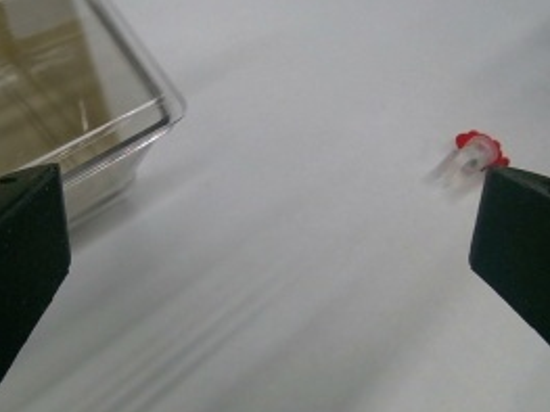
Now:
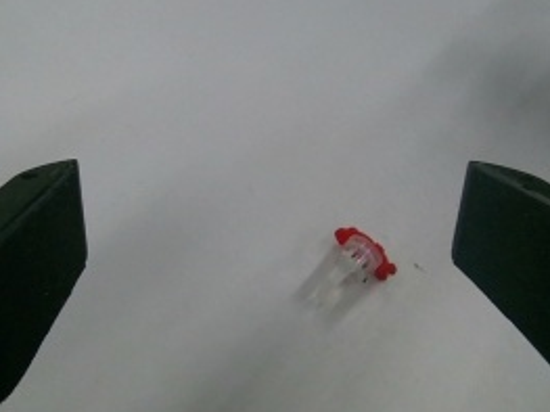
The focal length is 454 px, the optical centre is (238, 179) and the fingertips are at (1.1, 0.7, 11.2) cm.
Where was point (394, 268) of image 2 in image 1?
[507, 161]
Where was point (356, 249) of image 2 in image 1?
[477, 145]
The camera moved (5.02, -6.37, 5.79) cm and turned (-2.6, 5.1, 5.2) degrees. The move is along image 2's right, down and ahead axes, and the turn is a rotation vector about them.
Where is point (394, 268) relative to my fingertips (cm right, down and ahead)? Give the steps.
Same point in image 1: (507, 161)
Lens distortion: small
Without the rotation = (507, 161) rotated by (2.6, -5.1, -5.2) degrees = (452, 120)
Parallax in y = 120 - 268 = -148 px
Pixels from centre = 120 - 179 = -59 px
Depth = (focal length * move down - pixels from centre * move ahead) / parallax = (454 * (-6.37) - (-59) * 5.79) / (-148) = (-2891.98 - (-341.61)) / (-148) = -2550.37 / (-148) = 17.2 cm
Right of the camera = (x - centre x) * depth / focal length = (394 - 238) * 17.2 / 454 = 5.9 cm
Down from the camera = (y - centre y) * depth / focal length = (268 - 179) * 17.2 / 454 = 3.4 cm
From the fingertips = (right, down, depth) - fingertips = (5.9, 3.4, 17.2) - (1.1, 0.7, 11.2) = (4.8, 2.7, 6.0) cm
Between the fingers? no
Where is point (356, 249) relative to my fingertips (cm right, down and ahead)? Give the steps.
Same point in image 1: (477, 145)
Lens distortion: small
Without the rotation = (477, 145) rotated by (2.6, -5.1, -5.2) degrees = (424, 107)
Parallax in y = 107 - 249 = -142 px
Pixels from centre = 107 - 179 = -72 px
Depth = (focal length * move down - pixels from centre * move ahead) / parallax = (454 * (-6.37) - (-72) * 5.79) / (-142) = (-2891.98 - (-416.88)) / (-142) = -2475.1 / (-142) = 17.4 cm
Right of the camera = (x - centre x) * depth / focal length = (356 - 238) * 17.4 / 454 = 4.5 cm
Down from the camera = (y - centre y) * depth / focal length = (249 - 179) * 17.4 / 454 = 2.7 cm
From the fingertips = (right, down, depth) - fingertips = (4.5, 2.7, 17.4) - (1.1, 0.7, 11.2) = (3.4, 2.0, 6.2) cm
Between the fingers? no
